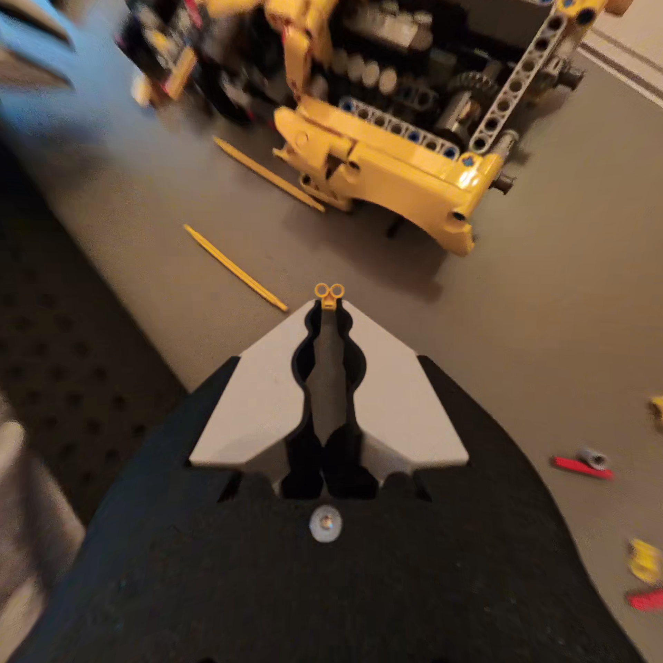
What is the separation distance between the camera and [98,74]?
19.8 cm

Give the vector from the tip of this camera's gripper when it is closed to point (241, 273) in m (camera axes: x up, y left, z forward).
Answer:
(0.020, 0.054, 0.018)

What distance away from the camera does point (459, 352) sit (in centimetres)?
14.9

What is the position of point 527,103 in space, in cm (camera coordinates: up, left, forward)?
(10.8, -9.3, 13.1)

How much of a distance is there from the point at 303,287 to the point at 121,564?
0.138m

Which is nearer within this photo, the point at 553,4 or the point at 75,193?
the point at 553,4

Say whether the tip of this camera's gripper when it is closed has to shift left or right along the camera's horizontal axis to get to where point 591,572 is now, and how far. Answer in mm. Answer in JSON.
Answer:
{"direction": "right", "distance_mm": 128}

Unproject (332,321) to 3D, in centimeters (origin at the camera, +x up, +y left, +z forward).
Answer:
(0.6, 0.0, 16.3)

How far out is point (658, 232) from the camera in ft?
0.431

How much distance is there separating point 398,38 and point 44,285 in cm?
24.0

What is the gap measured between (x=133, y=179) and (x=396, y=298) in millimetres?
196

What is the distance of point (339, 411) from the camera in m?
0.162

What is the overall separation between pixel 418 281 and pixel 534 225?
6.3 centimetres

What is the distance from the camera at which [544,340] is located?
14.1cm

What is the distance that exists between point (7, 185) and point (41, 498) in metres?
0.216

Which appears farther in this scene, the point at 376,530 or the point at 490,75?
the point at 490,75

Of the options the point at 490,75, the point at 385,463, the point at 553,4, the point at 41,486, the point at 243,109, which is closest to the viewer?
the point at 385,463

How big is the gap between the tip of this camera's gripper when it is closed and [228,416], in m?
0.091

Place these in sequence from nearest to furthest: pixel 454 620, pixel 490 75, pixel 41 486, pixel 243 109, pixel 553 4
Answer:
pixel 454 620
pixel 553 4
pixel 490 75
pixel 243 109
pixel 41 486

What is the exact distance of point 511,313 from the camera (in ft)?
0.474

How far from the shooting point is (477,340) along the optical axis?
0.484 ft

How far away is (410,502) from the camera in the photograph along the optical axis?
0.052m

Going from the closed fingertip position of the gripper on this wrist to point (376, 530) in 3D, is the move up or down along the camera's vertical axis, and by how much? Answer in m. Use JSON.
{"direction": "down", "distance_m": 0.050}

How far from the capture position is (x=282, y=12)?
0.327 ft

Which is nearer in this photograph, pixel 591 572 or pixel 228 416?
pixel 228 416

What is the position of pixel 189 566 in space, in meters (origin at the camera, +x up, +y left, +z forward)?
(-0.038, 0.023, 0.045)

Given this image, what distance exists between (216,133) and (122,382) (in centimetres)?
16.7
